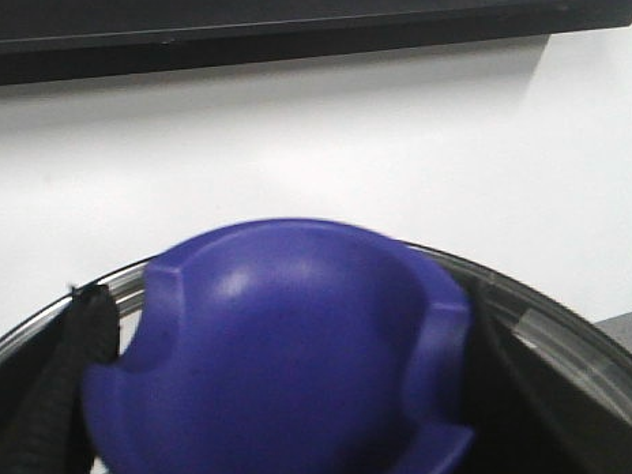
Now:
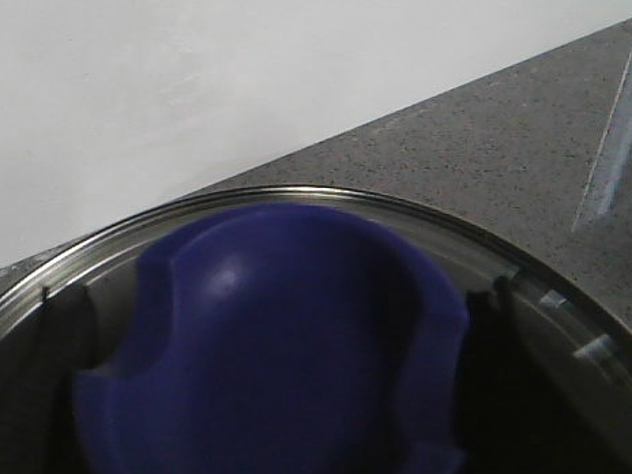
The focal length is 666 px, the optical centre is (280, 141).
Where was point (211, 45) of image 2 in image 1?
hidden
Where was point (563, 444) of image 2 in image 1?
on the gripper
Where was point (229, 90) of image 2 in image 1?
hidden
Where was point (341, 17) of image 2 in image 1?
[525, 254]
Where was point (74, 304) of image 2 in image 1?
on the gripper
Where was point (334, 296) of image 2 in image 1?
moved
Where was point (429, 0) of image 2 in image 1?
[596, 244]
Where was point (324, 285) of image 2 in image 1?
moved
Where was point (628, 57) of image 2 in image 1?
out of view
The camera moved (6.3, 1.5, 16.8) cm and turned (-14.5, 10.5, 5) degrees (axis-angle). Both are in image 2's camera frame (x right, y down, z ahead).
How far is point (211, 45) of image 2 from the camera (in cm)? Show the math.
Match in image 1: hidden, so can't triangulate
Depth by eye ≈ 40.0 cm
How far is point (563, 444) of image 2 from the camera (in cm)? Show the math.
Match in image 1: it moves with the camera, so can't triangulate
Depth by eye ≈ 7.3 cm
